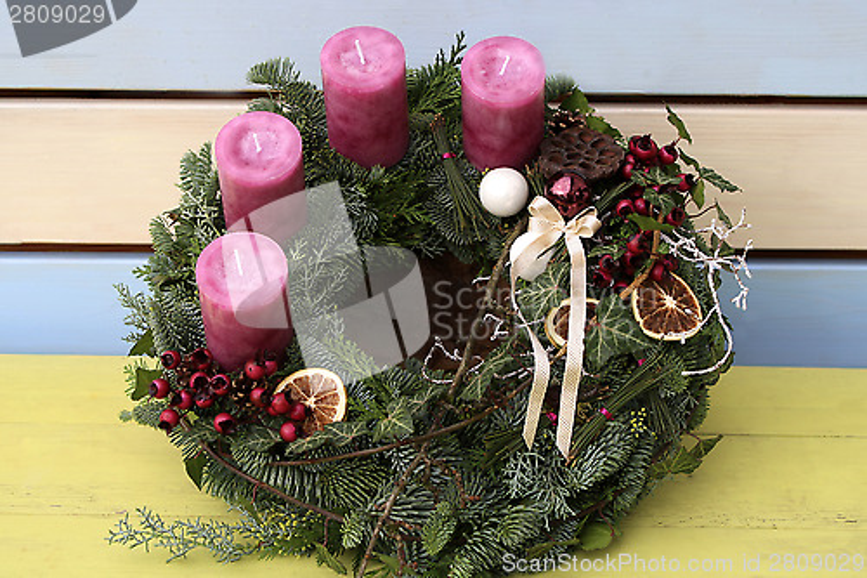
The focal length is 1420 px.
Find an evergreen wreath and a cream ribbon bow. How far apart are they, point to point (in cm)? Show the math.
Evergreen wreath: at (453, 394), depth ≈ 95.2 cm
Cream ribbon bow: at (534, 266), depth ≈ 98.3 cm
Gap in the image plane ≈ 10.4 cm
Depth gap = 98.3 - 95.2 = 3.1 cm
Total distance = √(gap in the image plane² + depth gap²) = √(10.4² + 3.1²) = 10.9 cm
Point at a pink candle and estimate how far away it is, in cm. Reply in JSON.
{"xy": [366, 96], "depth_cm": 99.4}
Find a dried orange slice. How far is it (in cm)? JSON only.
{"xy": [316, 396], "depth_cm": 94.5}
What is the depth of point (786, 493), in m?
1.04
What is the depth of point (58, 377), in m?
1.17
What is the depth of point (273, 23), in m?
1.14
